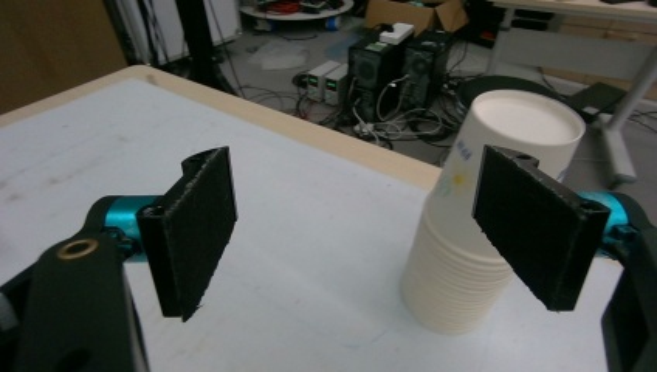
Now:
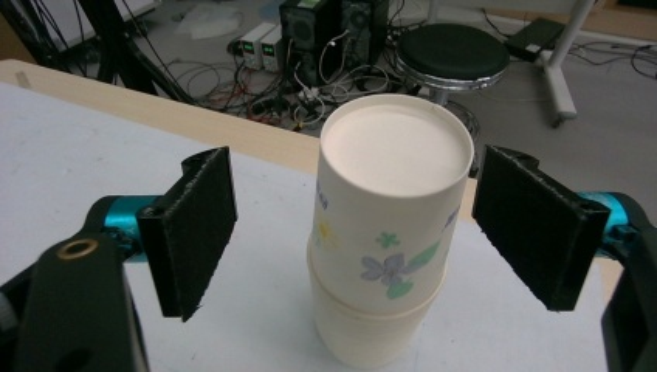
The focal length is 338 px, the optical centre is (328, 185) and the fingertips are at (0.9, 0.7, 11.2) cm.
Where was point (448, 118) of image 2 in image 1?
[562, 111]
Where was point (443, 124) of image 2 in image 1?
[557, 114]
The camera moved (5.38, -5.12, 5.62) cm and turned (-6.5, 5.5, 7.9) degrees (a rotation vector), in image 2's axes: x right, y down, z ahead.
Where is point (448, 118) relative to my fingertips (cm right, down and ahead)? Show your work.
Same point in image 1: (562, 111)
Lens distortion: small
Corrected for the turn = (562, 111) rotated by (6.5, -5.5, -7.9) degrees = (510, 46)
Parallax in y = 46 − 118 = -72 px
Pixels from centre = 46 − 185 = -139 px
Depth = (focal length × move down − pixels from centre × move ahead) ÷ parallax = (338 × (-5.12) − (-139) × 5.62) ÷ (-72) = (-1730.56 − (-781.18)) ÷ (-72) = -949.38 ÷ (-72) = 13.2 cm
Right of the camera = (x − centre x) × depth ÷ focal length = (448 − 328) × 13.2 ÷ 338 = 4.7 cm
Down from the camera = (y − centre y) × depth ÷ focal length = (118 − 185) × 13.2 ÷ 338 = -2.6 cm
From the fingertips = (right, down, depth) − fingertips = (4.7, -2.6, 13.2) − (0.9, 0.7, 11.2) = (3.8, -3.3, 2.0) cm
If I closed now, would that point be between the fingertips? no
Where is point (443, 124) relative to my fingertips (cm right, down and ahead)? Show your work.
Same point in image 1: (557, 114)
Lens distortion: small
Corrected for the turn = (557, 114) rotated by (6.5, -5.5, -7.9) degrees = (505, 50)
Parallax in y = 50 − 124 = -74 px
Pixels from centre = 50 − 185 = -135 px
Depth = (focal length × move down − pixels from centre × move ahead) ÷ parallax = (338 × (-5.12) − (-135) × 5.62) ÷ (-74) = (-1730.56 − (-758.7)) ÷ (-74) = -971.86 ÷ (-74) = 13.1 cm
Right of the camera = (x − centre x) × depth ÷ focal length = (443 − 328) × 13.1 ÷ 338 = 4.5 cm
Down from the camera = (y − centre y) × depth ÷ focal length = (124 − 185) × 13.1 ÷ 338 = -2.4 cm
From the fingertips = (right, down, depth) − fingertips = (4.5, -2.4, 13.1) − (0.9, 0.7, 11.2) = (3.6, -3.1, 1.9) cm
If I closed now, would that point be between the fingertips? no
